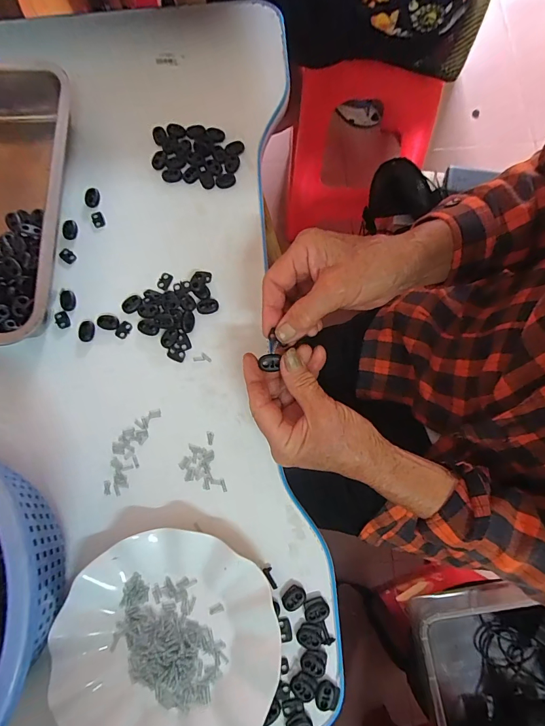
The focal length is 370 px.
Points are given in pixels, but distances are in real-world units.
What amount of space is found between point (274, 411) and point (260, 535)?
0.123 meters

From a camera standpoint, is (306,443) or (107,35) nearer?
(306,443)

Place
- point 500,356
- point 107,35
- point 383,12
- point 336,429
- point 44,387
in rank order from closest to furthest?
point 336,429 < point 500,356 < point 44,387 < point 107,35 < point 383,12

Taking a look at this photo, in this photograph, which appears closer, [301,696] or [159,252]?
[301,696]

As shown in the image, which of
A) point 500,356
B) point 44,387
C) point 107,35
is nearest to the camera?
point 500,356

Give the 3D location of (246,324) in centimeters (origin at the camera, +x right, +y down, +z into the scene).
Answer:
(-2.5, -3.6, 38.1)

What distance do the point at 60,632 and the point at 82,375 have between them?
22.5cm

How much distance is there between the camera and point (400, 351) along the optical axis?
0.449 metres

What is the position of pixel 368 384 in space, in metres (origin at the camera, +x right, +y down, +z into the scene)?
(0.119, 0.030, 0.448)

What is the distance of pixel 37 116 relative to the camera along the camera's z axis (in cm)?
45.7

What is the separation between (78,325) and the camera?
15.21 inches

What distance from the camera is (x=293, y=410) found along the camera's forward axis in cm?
31.6

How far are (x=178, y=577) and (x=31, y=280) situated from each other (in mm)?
304

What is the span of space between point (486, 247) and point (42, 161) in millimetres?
480

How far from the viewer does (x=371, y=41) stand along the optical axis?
0.646 meters

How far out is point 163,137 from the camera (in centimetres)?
44.3

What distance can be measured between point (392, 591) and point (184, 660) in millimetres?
672

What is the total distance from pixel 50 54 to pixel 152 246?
0.341 meters

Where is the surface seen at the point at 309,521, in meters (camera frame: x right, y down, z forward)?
(0.034, 0.147, 0.321)

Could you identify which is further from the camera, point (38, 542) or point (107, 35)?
point (107, 35)

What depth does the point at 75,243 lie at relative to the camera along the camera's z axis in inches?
16.41

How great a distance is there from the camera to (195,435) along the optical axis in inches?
13.71

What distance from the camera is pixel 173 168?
432 millimetres
